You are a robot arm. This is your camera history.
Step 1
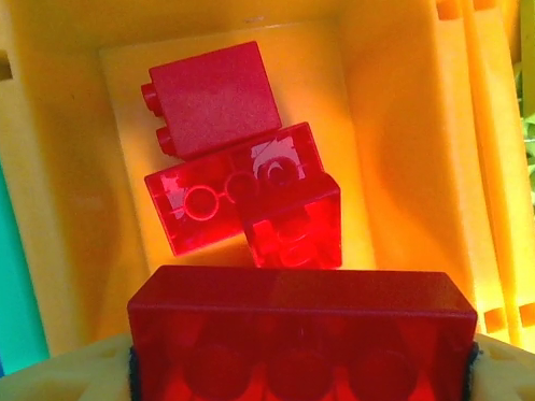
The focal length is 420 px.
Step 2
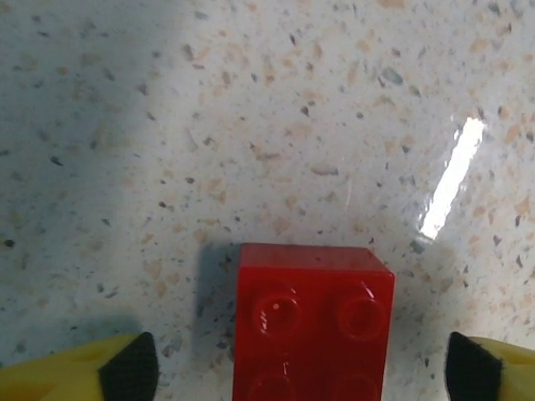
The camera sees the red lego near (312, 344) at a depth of 8 centimetres.
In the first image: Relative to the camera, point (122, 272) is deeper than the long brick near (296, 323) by 7 centimetres.
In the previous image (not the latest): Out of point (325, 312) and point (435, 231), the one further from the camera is point (435, 231).
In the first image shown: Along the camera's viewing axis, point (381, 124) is 15 centimetres out.
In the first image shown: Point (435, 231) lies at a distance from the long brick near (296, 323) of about 7 centimetres.
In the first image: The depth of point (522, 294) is 11 centimetres.
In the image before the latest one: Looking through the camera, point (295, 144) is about 15 centimetres away.
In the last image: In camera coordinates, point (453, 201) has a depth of 10 centimetres.
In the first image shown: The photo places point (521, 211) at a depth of 11 centimetres.
